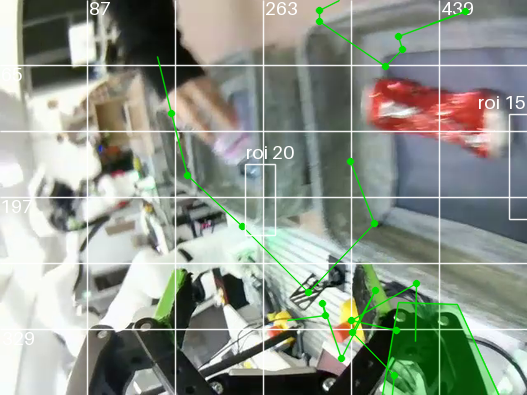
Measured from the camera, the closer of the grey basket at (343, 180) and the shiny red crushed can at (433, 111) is the shiny red crushed can.
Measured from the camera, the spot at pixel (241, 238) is 0.964 meters away.
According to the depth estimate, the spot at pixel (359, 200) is 0.330 meters from the camera.
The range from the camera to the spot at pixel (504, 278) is 0.196 meters.
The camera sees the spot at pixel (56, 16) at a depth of 3.348 meters.
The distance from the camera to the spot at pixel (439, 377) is 0.077 meters.
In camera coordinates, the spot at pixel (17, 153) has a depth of 3.314 meters.
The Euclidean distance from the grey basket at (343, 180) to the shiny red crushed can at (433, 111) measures 0.130 meters.
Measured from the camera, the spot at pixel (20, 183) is 3.198 meters away.
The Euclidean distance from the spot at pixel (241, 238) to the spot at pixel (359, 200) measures 0.669 meters.
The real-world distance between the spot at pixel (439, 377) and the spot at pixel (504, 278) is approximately 0.193 meters.
